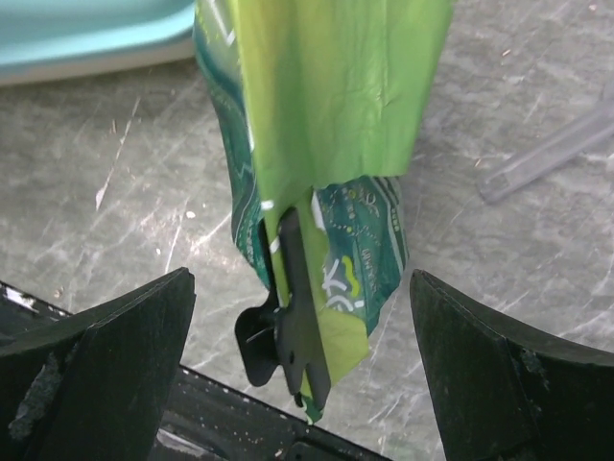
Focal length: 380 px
Q1. Which one's nearer to the gripper jaws — the black clip or the green litter bag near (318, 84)?
(a) the green litter bag
(b) the black clip
A1. (b) the black clip

